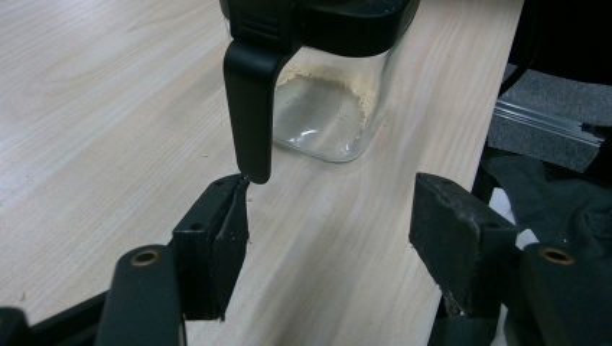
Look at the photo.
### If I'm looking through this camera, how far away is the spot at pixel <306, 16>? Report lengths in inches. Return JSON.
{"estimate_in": 3.9}

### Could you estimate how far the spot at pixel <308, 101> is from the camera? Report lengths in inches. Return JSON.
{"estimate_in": 7.7}

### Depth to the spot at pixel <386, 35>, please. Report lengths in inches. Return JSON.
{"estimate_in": 4.2}

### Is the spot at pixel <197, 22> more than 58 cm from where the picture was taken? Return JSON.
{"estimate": false}

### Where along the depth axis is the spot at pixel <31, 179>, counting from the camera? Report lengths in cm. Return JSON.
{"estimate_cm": 15.8}

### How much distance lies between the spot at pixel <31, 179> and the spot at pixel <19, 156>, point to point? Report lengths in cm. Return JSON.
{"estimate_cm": 2.0}

